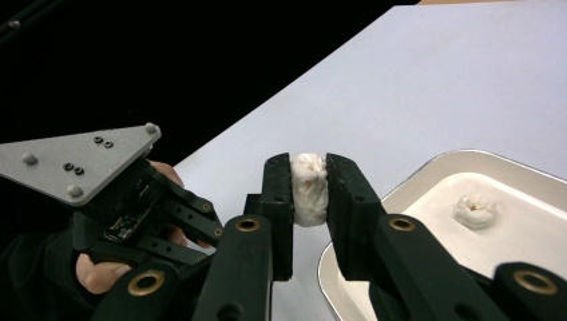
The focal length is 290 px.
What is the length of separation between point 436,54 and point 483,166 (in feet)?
0.662

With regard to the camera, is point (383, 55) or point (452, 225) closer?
point (452, 225)

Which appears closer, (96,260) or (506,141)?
(96,260)

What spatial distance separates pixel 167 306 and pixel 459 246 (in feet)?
0.613

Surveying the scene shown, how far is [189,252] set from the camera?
0.617ft

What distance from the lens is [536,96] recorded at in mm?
233

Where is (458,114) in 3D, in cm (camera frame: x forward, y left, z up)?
(26.3, -15.9, 4.2)

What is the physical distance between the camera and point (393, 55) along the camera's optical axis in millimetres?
399

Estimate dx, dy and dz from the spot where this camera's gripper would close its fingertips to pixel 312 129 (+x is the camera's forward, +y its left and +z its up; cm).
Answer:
(25.9, -2.8, 4.6)

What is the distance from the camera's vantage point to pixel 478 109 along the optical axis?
0.255 m

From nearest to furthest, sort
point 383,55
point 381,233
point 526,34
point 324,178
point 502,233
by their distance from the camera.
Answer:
point 381,233, point 324,178, point 502,233, point 526,34, point 383,55

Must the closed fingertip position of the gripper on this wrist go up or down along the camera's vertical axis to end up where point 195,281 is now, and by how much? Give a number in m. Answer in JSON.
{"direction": "down", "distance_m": 0.021}

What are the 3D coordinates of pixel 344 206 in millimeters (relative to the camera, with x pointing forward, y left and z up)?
(81, -17, -13)

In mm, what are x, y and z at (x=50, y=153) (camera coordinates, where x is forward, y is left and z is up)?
(153, 123, 4)

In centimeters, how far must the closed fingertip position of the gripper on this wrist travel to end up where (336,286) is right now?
12.4

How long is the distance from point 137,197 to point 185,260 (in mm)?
52

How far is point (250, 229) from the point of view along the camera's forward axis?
0.069 meters

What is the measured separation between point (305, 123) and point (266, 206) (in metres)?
0.319

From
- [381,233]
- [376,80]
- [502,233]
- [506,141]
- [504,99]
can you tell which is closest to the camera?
[381,233]

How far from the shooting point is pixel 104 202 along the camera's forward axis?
161mm

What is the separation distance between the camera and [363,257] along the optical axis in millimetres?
79

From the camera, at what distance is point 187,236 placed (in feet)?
0.687

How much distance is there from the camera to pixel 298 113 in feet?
1.378

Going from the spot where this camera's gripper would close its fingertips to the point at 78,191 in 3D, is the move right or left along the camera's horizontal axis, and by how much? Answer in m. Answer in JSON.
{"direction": "left", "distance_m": 0.109}

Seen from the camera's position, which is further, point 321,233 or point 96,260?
point 321,233

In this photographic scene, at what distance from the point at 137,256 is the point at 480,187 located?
23.4cm

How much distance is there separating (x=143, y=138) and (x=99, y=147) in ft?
0.076
